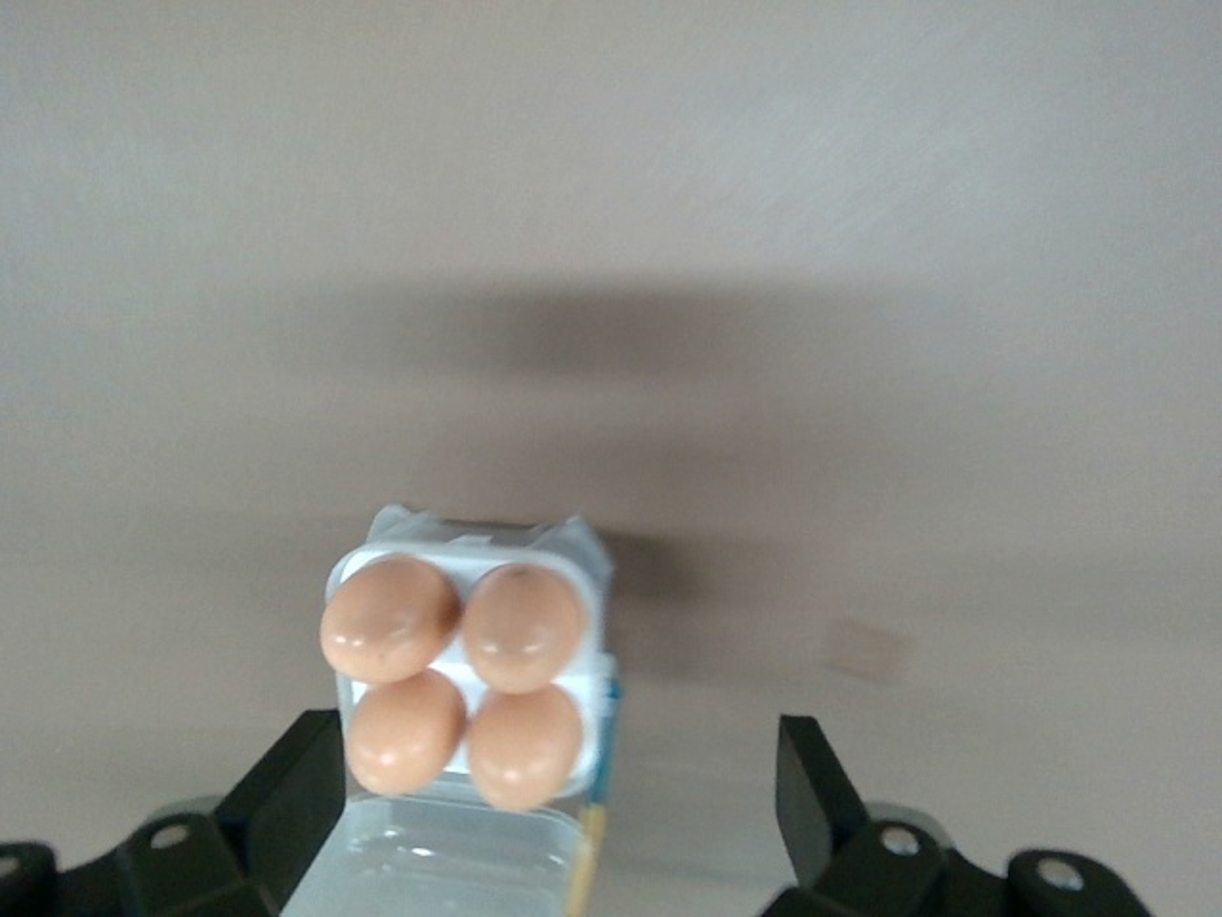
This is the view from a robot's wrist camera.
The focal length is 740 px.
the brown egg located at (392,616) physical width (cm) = 4.5
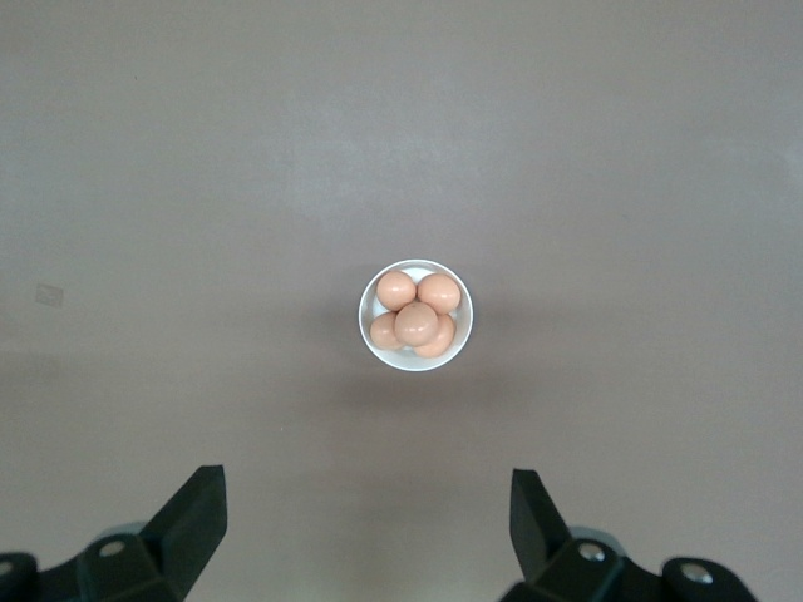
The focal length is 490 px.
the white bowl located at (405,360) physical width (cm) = 12.1
